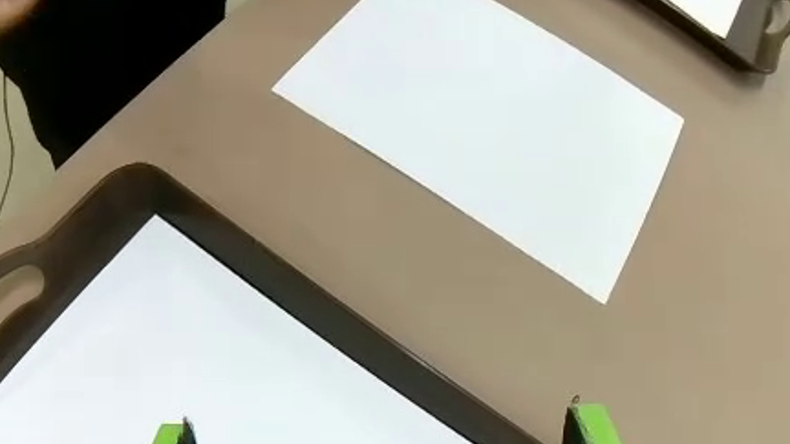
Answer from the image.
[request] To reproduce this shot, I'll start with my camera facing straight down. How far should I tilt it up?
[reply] 28°
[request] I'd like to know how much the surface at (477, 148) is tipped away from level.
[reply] 0°
